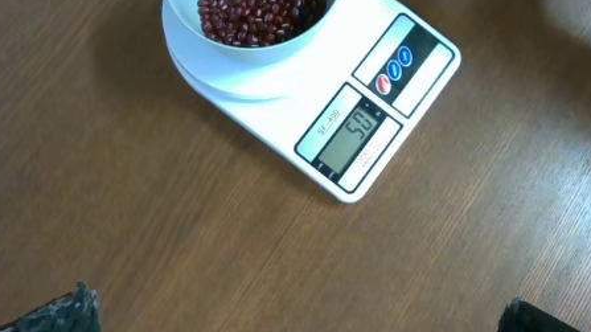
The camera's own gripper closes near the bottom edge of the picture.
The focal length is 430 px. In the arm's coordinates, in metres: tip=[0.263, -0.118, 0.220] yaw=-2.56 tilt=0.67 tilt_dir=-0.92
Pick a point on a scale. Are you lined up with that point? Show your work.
Scale: at (332, 103)
Going straight down, the gripper lands at: (318, 280)
Gap right in the picture ≈ 0.011 m
Gap up in the picture ≈ 0.131 m
Picture right, in the arm's axes = (cos(yaw), sin(yaw)) = (cos(-2.56), sin(-2.56)) = (-0.836, -0.549)
Picture up, in the arm's axes = (-sin(yaw), cos(yaw)) = (0.549, -0.836)
Move = gap right × picture right + gap up × picture up = 0.011 × (-0.836, -0.549) + 0.131 × (0.549, -0.836) = (0.063, -0.116) m
Goal = tip + move = (0.263, -0.118) + (0.063, -0.116) = (0.326, -0.234) m
Distance to move = √(0.063² + (-0.116)²) = 0.132 m
Lined up (within 0.02 m)? 0.132 ≥ 0.02, so no
